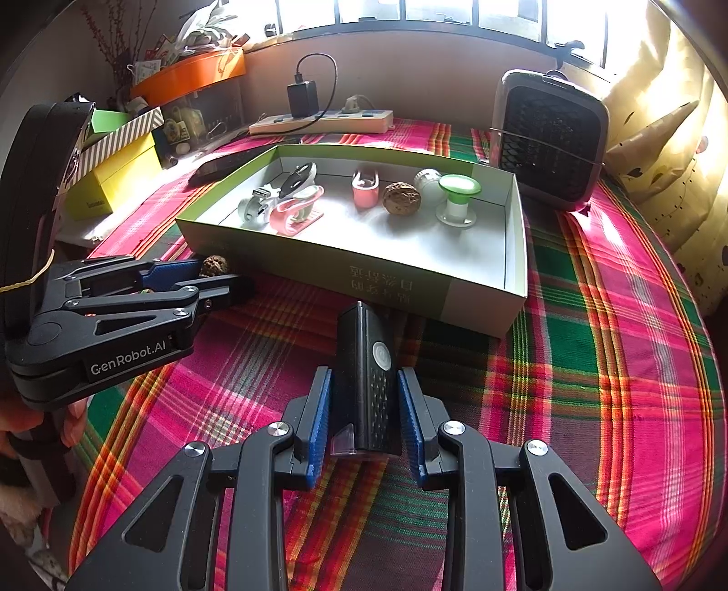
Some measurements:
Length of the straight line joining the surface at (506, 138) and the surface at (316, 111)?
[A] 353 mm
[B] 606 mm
A

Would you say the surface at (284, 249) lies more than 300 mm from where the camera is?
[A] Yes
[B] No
B

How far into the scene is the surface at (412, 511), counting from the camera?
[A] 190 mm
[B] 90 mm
B

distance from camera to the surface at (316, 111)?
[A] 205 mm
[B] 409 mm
B

